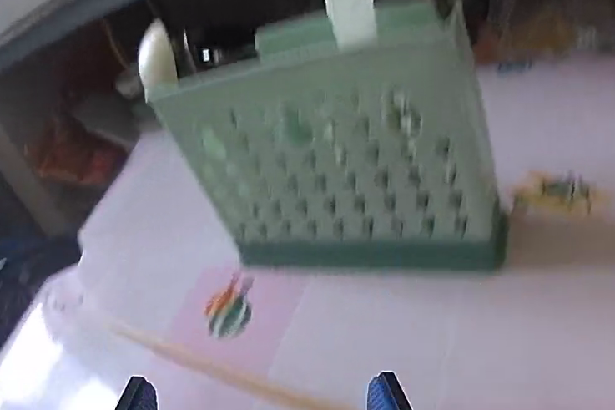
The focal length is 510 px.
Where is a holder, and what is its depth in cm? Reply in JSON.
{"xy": [334, 166], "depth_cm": 26.2}
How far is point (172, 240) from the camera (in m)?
0.450
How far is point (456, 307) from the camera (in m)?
0.270
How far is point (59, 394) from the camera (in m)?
0.356
